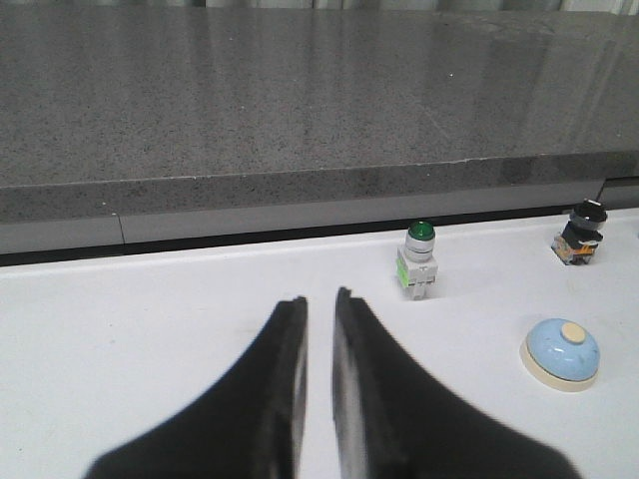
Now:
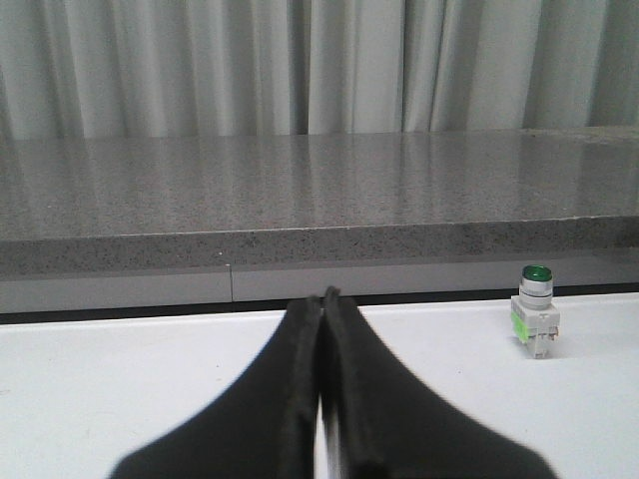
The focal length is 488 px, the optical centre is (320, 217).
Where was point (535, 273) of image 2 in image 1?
[420, 233]
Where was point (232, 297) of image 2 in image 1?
[122, 240]
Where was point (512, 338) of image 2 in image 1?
[395, 278]
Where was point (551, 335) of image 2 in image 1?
[429, 282]
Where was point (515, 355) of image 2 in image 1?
[396, 296]
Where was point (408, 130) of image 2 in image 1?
[320, 5]
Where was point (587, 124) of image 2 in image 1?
[501, 6]
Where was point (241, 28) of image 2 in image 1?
out of view
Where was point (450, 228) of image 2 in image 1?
[348, 172]
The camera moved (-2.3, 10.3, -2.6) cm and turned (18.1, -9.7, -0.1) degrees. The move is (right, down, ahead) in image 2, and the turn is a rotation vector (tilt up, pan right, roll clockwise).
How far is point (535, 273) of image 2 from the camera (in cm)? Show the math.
Match in image 1: (420, 233)
Lens distortion: small
Corrected for the turn = (420, 233) rotated by (-18.1, 9.7, 0.1) degrees = (520, 400)
Parallax in y = 400 - 273 = 127 px
Pixels from centre = 400 - 217 = 183 px
Depth = (focal length * move down - pixels from centre * move ahead) / parallax = (488 * 10.3 - 183 * (-2.6)) / 127 = (5026.4 - (-475.8)) / 127 = 5502.2 / 127 = 43.3 cm
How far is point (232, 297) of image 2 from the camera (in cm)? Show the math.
Match in image 1: (122, 240)
Lens distortion: small
Corrected for the turn = (122, 240) rotated by (-18.1, 9.7, 0.1) degrees = (204, 397)
Parallax in y = 397 - 297 = 100 px
Pixels from centre = 397 - 217 = 180 px
Depth = (focal length * move down - pixels from centre * move ahead) / parallax = (488 * 10.3 - 180 * (-2.6)) / 100 = (5026.4 - (-468)) / 100 = 5494.4 / 100 = 54.9 cm
